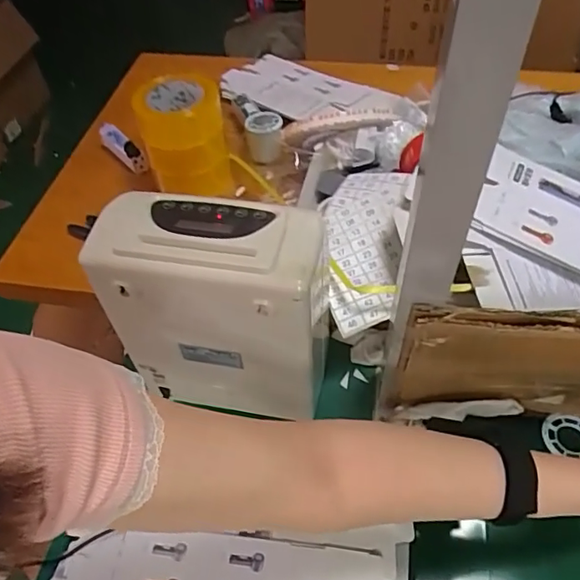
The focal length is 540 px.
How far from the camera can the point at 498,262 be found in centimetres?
52.8

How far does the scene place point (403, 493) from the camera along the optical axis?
13.79 inches

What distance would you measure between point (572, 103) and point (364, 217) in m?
0.462

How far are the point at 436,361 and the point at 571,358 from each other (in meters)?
0.112

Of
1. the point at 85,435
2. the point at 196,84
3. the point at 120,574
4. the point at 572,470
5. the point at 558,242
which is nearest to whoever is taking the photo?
the point at 85,435

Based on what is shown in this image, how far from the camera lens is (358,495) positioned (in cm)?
34.1

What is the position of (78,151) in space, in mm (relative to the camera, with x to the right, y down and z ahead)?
(-331, -217, 846)

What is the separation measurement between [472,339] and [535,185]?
22.3cm

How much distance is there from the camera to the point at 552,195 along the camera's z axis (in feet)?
1.896

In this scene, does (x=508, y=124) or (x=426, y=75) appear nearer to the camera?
(x=508, y=124)

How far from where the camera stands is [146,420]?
24.9 centimetres

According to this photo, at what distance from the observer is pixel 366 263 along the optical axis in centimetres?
58.5

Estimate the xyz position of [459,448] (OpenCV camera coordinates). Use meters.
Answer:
(0.119, 0.112, 0.379)

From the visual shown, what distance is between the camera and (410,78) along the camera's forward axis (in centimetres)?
93.3

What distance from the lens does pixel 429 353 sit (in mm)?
494

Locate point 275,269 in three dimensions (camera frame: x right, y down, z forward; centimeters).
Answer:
(-1.1, -1.5, 40.1)

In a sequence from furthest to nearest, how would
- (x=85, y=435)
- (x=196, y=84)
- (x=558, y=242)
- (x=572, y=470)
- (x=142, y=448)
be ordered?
(x=196, y=84), (x=558, y=242), (x=572, y=470), (x=142, y=448), (x=85, y=435)

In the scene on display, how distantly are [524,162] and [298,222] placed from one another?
312 millimetres

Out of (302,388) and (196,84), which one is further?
(196,84)

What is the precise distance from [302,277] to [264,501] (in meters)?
0.164

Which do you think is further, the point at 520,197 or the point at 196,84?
the point at 196,84

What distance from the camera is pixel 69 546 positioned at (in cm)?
49.8

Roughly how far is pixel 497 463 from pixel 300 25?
2.126m
